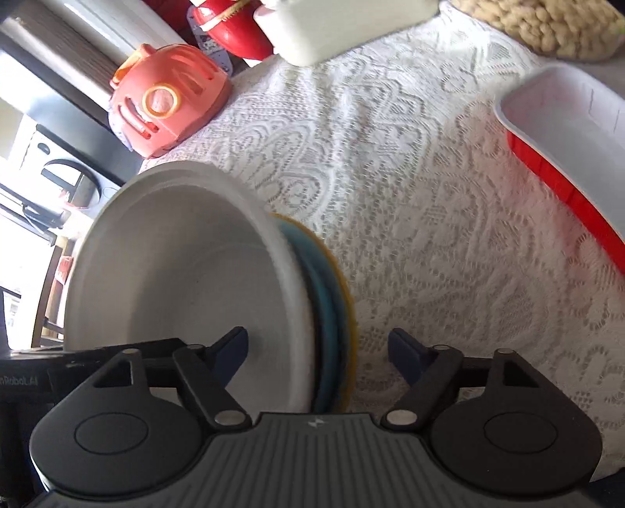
- Find the distance between the white bowl seen at (x=180, y=274) and the spot at pixel (x=481, y=41).
- 340 millimeters.
- Estimate the distance that separates the spot at pixel (x=221, y=156) and the coral plastic basket seen at (x=164, y=98).
- 152 millimeters.
- which is deeper the white bowl seen at (x=180, y=274) or the spot at pixel (x=454, y=276)
- The spot at pixel (x=454, y=276).
